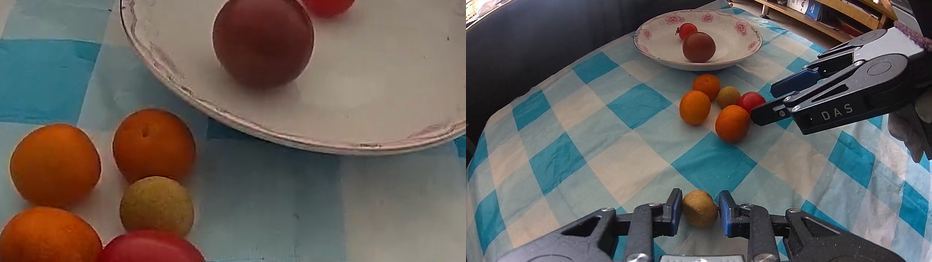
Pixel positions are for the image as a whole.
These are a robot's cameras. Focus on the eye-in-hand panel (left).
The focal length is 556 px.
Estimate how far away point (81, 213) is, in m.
0.21
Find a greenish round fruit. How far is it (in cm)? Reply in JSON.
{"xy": [157, 207], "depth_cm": 18.9}
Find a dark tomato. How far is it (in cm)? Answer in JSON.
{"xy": [264, 49], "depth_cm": 21.6}
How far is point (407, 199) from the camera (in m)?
0.21
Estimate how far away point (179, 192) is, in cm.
19.3
